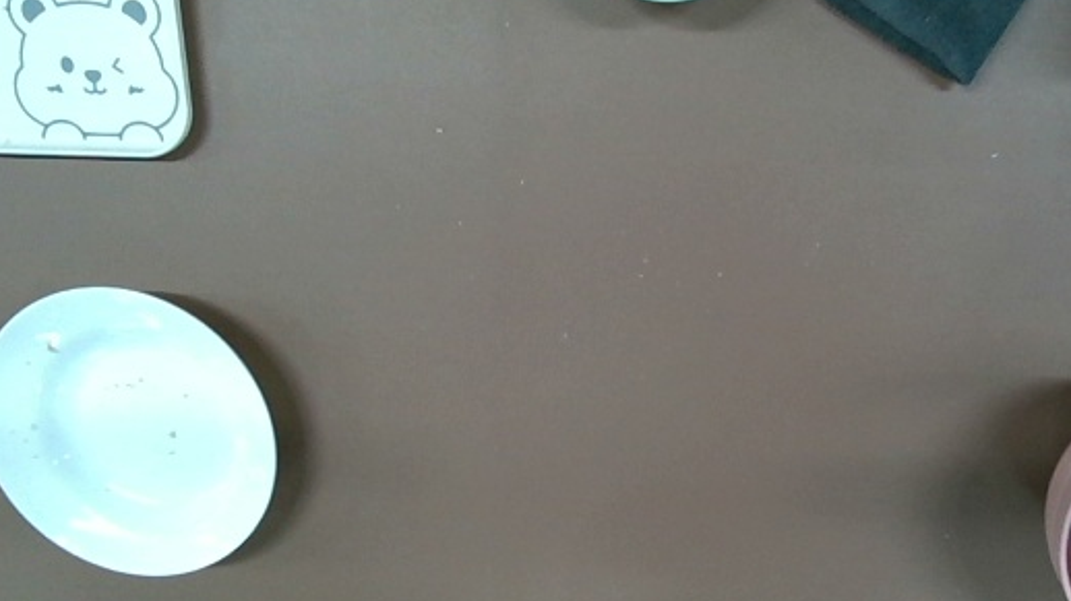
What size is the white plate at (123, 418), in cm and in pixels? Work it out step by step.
Physical size ≈ 22.4 cm
Edge pixels: (13, 318), (239, 543)
Size in the image = √((239 - 13)² + (543 - 318)²) = 319 px
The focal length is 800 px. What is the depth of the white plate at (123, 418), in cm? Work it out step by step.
Distance from the camera = focal length × physical size / size in the image = 800 × 22.4 / 319 = 56.2 cm
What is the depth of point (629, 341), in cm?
57.8
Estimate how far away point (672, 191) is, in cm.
54.8
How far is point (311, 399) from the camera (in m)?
0.603
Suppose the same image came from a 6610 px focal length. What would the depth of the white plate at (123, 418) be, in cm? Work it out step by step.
Distance from the camera = focal length × physical size / size in the image = 6610 × 22.4 / 319 = 464.2 cm
